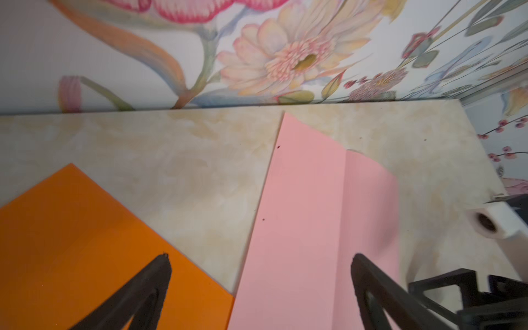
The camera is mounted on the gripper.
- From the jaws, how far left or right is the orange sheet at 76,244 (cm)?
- 12.4 centimetres to the left.
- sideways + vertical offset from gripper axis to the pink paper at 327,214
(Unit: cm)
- 7.6 centimetres to the right and 6.0 centimetres down.
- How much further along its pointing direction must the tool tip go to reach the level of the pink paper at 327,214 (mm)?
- 102 millimetres.
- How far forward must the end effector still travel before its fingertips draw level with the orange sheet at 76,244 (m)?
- 0.024 metres.
